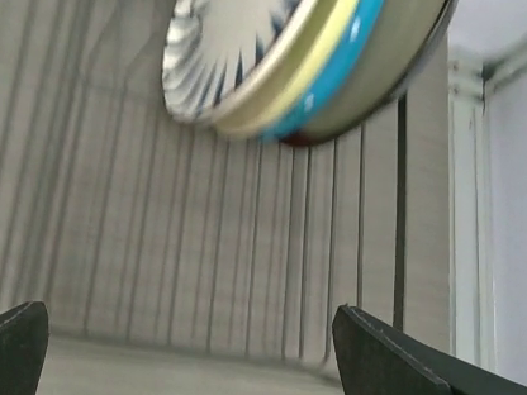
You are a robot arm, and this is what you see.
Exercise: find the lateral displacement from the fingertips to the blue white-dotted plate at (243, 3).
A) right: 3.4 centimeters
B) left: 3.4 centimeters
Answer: A)
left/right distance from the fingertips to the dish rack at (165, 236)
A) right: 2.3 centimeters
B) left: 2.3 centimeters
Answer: B)
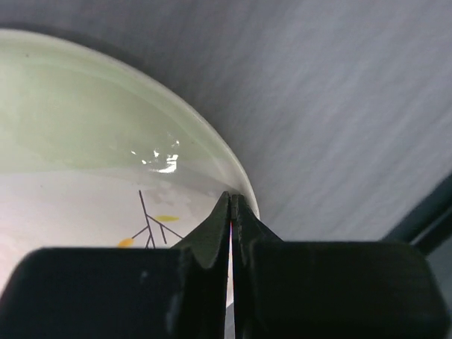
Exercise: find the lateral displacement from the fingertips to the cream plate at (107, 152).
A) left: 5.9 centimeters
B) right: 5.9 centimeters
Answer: A)
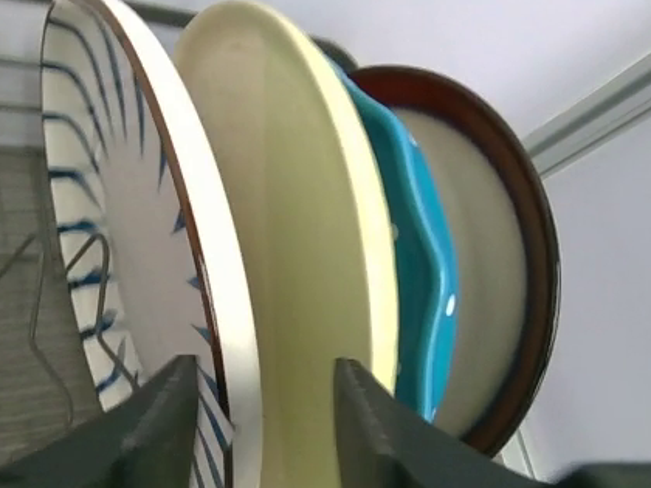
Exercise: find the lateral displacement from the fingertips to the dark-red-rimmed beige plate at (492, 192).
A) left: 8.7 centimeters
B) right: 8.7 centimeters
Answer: B)
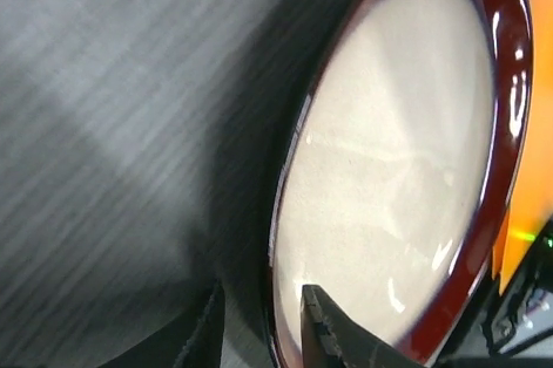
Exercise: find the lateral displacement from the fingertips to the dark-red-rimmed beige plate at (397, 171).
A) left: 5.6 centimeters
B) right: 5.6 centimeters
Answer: B)
